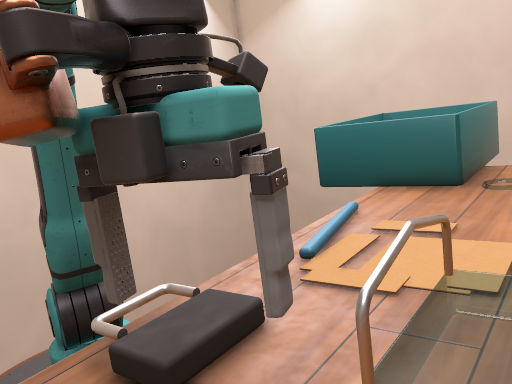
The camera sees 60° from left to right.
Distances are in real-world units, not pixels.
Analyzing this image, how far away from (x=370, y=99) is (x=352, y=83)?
0.14 metres

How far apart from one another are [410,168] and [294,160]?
1.79 m

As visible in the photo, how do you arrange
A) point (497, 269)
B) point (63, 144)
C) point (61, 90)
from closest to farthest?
point (61, 90) < point (497, 269) < point (63, 144)

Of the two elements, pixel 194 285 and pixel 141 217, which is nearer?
pixel 141 217

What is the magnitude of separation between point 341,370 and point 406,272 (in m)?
0.21

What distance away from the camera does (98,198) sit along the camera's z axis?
294mm

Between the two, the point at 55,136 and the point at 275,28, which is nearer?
the point at 55,136

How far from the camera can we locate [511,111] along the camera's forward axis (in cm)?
205.8

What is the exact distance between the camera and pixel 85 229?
2.757 feet

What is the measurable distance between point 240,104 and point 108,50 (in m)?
0.07

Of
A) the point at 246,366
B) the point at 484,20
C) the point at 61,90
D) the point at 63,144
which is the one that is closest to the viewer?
the point at 61,90

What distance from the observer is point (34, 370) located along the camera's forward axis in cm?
112.1

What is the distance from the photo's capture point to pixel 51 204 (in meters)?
0.80

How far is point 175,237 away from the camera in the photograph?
2445 mm

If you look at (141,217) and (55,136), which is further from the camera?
(141,217)

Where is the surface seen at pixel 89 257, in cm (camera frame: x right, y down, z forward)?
(-32.3, 12.7, 86.8)

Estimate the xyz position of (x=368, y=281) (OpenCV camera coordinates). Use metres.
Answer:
(0.069, 0.055, 0.276)

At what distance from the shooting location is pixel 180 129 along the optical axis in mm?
238

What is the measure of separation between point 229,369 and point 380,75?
7.352 ft

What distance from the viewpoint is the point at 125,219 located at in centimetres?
218.7

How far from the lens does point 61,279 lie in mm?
866

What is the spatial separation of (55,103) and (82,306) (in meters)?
0.77

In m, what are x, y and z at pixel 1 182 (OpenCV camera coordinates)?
(-0.987, -0.037, 1.733)
